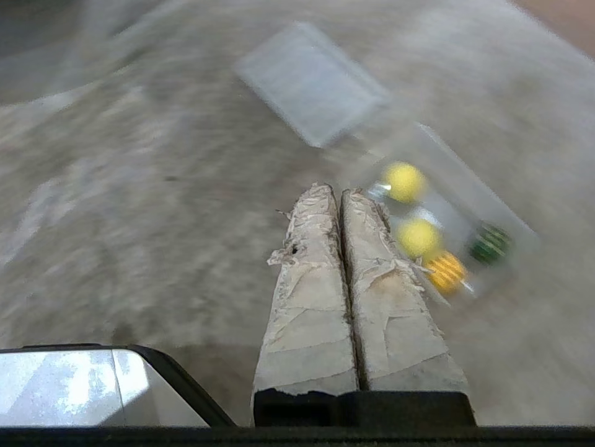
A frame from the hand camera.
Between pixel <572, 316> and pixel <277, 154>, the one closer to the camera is pixel <572, 316>.
